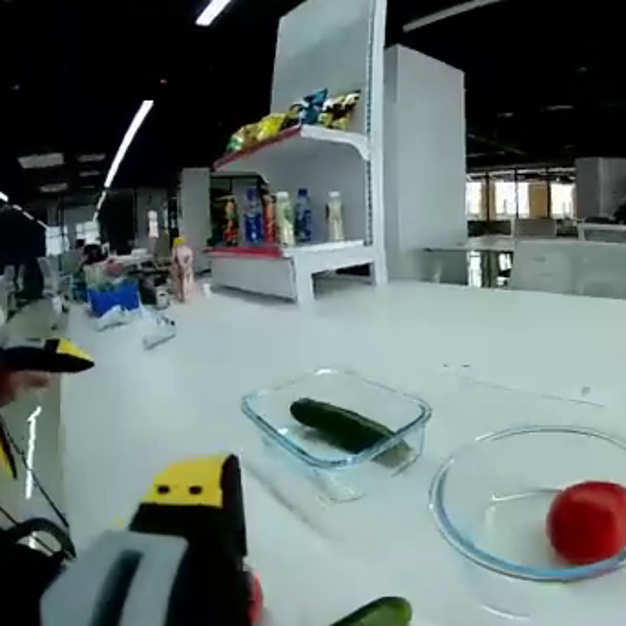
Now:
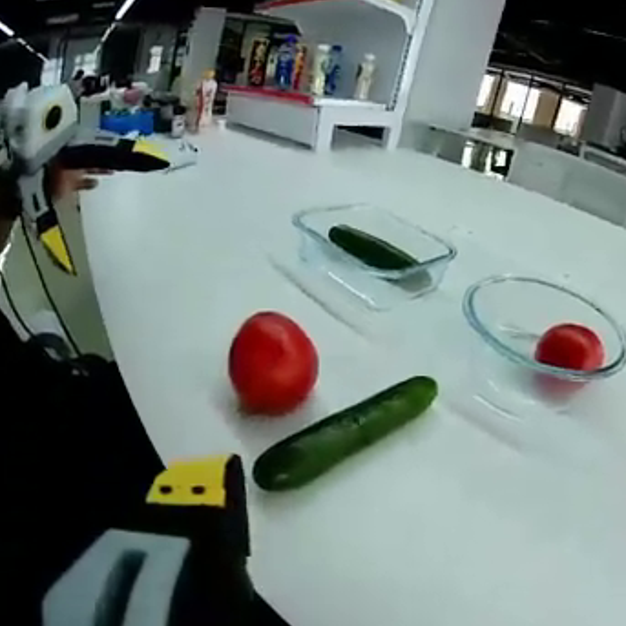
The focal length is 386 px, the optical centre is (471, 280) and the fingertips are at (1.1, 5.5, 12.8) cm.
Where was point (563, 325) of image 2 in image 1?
[577, 487]
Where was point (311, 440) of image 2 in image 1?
out of view
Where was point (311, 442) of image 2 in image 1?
out of view
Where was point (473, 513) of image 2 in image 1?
out of view
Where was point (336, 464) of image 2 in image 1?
out of view
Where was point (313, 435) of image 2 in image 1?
out of view
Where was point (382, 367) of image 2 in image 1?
[350, 581]
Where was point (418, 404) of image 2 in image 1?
out of view
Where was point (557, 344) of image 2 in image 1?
[571, 516]
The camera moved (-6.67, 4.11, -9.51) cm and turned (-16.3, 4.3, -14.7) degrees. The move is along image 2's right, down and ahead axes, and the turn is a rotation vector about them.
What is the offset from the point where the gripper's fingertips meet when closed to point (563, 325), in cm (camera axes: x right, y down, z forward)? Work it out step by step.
Match in image 1: (577, 487)
Lens distortion: large, but it has little effect on this depth
With the camera's turn undone = (577, 487) rotated by (16.3, -4.3, 14.7) degrees = (501, 374)
Shift in x = 501 - 563 = -62 px
Pixels from centre = 501 - 471 = 30 px
Depth = (focal length × move right - pixels from centre × move ahead) / shift = (386 × (-6.67) - 30 × (-9.51)) / (-62) = (-2574.62 - (-285.3)) / (-62) = -2289.32 / (-62) = 36.9 cm
Right of the camera ≈ 9.0 cm
Down from the camera ≈ 4.4 cm
From the fingertips = (right, down, depth) - fingertips = (9.0, 4.4, 36.9) - (1.1, 5.5, 12.8) = (7.9, -1.1, 24.1) cm
Between the fingers? no
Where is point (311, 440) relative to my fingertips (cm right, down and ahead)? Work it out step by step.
Match in image 1: out of view, so can't triangulate
Depth ≈ 21.5 cm
Right of the camera ≈ -10.2 cm
Down from the camera ≈ 10.2 cm
From the fingertips = (right, down, depth) - fingertips = (-10.2, 10.2, 21.5) - (1.1, 5.5, 12.8) = (-11.3, 4.7, 8.7) cm
Between the fingers? no
